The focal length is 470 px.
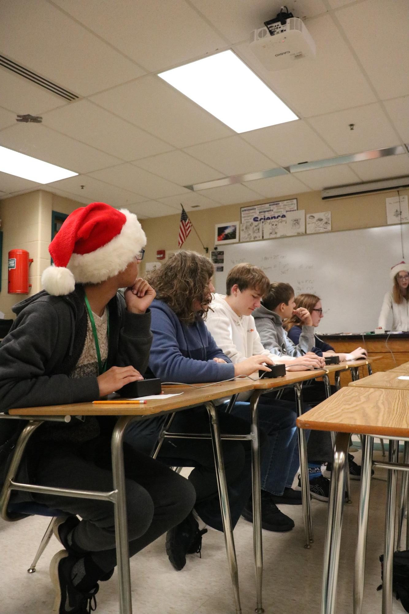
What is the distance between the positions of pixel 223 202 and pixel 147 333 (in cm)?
487

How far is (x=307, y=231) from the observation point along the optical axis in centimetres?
564

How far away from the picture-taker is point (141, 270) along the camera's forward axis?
7074mm

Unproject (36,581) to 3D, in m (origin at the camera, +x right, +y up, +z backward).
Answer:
(-0.53, -0.86, -1.47)

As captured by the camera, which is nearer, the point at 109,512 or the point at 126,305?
the point at 109,512

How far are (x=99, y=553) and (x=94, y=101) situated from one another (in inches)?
123

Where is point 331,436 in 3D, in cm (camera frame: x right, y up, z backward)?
(61, -62, -225)

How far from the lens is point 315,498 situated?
2279 mm

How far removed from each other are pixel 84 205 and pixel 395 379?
5.41 m

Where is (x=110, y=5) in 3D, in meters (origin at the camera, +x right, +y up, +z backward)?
(-0.49, 1.57, -2.45)

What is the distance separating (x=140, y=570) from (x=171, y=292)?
95 centimetres

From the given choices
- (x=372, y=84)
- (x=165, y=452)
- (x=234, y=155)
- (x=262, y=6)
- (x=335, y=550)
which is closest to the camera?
(x=335, y=550)

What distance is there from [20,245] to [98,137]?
2.23 metres

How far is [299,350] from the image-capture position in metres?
3.04

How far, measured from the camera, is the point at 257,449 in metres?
1.40

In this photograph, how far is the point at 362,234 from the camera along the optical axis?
17.4ft

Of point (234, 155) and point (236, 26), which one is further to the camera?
point (234, 155)

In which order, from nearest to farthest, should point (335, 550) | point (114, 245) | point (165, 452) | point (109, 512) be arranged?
1. point (335, 550)
2. point (109, 512)
3. point (114, 245)
4. point (165, 452)

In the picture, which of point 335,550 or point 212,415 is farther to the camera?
point 212,415

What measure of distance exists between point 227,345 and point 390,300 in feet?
11.4

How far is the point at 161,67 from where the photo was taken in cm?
298

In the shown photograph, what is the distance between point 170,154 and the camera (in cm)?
438

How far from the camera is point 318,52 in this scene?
2.86 meters
